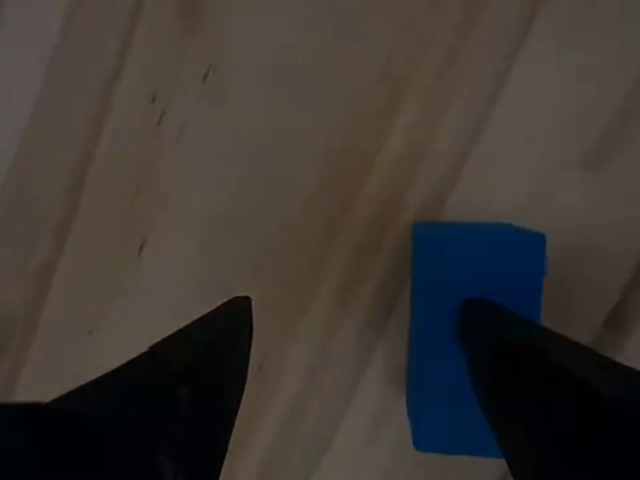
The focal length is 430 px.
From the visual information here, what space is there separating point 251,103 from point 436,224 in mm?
68

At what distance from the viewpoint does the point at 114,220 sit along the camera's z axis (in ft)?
0.47

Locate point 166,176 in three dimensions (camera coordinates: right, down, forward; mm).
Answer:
(-50, -21, 141)

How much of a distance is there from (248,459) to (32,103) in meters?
0.14

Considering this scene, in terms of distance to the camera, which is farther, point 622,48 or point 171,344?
point 622,48

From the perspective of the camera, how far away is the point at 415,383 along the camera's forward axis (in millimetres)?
113

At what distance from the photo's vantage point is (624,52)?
0.12 metres

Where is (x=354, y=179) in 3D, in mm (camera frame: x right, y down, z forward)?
(11, -19, 134)

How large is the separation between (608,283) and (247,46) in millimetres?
132

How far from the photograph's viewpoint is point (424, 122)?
130mm

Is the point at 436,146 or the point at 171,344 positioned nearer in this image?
the point at 171,344

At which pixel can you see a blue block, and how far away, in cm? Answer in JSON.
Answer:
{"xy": [438, 334], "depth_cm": 11.0}

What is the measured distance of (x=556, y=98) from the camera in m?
0.12

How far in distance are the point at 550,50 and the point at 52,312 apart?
0.597 ft

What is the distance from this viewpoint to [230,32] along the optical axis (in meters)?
0.13

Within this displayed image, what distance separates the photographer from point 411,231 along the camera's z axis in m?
0.13

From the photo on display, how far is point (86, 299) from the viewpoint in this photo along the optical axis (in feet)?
0.49
